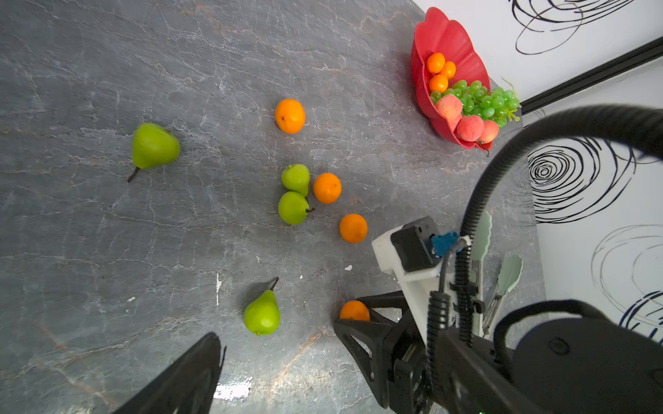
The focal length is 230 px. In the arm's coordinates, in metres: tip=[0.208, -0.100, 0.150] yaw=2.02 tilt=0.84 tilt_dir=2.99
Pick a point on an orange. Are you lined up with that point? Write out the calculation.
Orange: pixel (354, 309)
Where the gripper would land if lowered vertically: (242, 296)
Offset right in the picture ≈ 0.112 m
Offset up in the picture ≈ -0.019 m
Picture right, in the arm's axes = (cos(yaw), sin(yaw)) = (cos(2.02), sin(2.02)) = (-0.434, 0.901)
Picture up, in the arm's axes = (-sin(yaw), cos(yaw)) = (-0.901, -0.434)
Move = offset right * picture right + offset up * picture up = 0.112 * (-0.434, 0.901) + (-0.019) * (-0.901, -0.434) = (-0.031, 0.109) m
Goal = tip + move = (0.208, -0.100) + (-0.031, 0.109) = (0.177, 0.009) m
Distance to move = sqrt((-0.031)^2 + 0.109^2) = 0.113 m
Lined up (within 0.02 m)? 0.113 >= 0.02, so no
